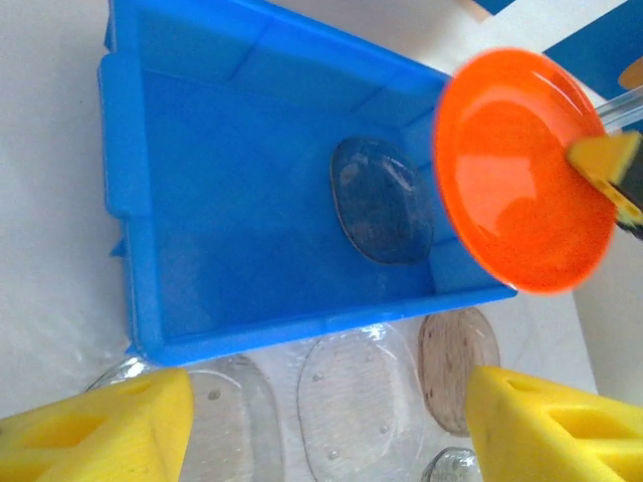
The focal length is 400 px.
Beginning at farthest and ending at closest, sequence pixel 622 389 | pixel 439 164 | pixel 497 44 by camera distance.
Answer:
pixel 622 389 → pixel 497 44 → pixel 439 164

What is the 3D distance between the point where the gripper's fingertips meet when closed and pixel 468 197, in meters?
0.178

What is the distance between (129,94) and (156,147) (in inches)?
3.84

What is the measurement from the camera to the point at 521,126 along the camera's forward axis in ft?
0.854

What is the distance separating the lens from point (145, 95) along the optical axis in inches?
12.08

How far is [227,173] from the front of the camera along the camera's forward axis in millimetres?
335

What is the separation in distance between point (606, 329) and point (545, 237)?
1.984 ft

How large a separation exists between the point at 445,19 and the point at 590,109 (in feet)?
0.895

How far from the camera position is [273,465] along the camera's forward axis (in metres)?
0.301

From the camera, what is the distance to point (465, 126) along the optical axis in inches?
9.34

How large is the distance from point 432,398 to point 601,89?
59.7 centimetres

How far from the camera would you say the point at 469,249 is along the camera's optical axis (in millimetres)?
213

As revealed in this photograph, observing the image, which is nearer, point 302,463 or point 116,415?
point 116,415

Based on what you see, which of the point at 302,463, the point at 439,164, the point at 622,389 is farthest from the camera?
the point at 622,389

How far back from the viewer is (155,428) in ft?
0.249

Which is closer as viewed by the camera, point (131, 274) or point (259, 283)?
point (131, 274)

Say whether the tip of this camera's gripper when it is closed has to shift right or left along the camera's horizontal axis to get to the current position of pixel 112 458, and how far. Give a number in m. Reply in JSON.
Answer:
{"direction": "left", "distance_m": 0.035}

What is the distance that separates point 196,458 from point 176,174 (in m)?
0.207

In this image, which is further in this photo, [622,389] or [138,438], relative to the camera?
[622,389]

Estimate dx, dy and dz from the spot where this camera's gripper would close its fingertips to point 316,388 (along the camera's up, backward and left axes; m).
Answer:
(-0.093, -0.248, 0.006)

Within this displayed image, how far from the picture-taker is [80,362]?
9.65 inches

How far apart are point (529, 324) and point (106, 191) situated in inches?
23.31

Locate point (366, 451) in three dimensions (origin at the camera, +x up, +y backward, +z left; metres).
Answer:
(-0.191, -0.355, -0.040)

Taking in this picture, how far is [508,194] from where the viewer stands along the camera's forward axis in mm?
252

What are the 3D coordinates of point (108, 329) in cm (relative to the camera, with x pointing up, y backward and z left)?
(-5.9, -25.8, 14.1)

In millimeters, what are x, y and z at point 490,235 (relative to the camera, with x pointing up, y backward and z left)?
(3, -240, -103)

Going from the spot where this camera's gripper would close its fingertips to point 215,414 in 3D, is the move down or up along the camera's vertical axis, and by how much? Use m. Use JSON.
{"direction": "down", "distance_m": 0.091}
